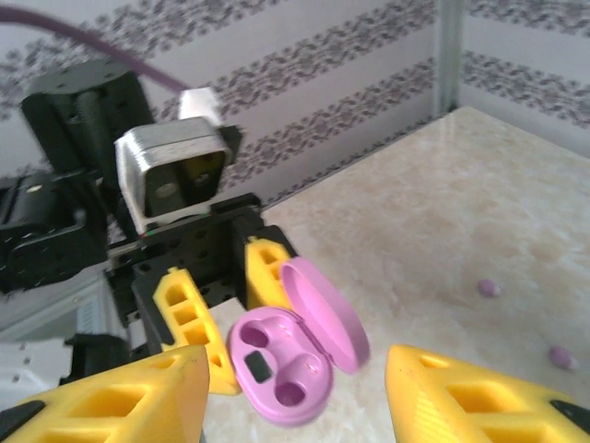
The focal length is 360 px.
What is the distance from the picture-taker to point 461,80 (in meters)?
0.767

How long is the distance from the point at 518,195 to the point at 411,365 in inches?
23.44

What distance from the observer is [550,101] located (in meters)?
0.611

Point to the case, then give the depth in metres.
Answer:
(277,369), 0.160 metres

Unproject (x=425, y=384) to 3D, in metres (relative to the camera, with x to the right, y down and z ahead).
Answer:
(0.025, 0.031, 0.069)

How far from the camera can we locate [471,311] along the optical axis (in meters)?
0.459

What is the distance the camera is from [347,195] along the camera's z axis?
670 mm

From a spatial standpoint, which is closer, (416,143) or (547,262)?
(547,262)

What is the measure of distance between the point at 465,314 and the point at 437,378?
44.0 centimetres

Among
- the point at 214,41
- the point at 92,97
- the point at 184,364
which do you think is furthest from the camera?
the point at 214,41

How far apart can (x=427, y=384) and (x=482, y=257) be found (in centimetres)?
50.0

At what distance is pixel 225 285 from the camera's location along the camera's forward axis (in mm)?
238

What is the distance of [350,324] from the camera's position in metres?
0.143

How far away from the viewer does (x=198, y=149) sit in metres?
0.161

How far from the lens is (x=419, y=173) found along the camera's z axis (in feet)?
2.163

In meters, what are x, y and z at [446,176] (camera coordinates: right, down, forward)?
(0.267, -0.086, 0.636)

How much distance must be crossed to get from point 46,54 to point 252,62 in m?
0.288

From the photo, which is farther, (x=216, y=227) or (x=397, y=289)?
(x=397, y=289)
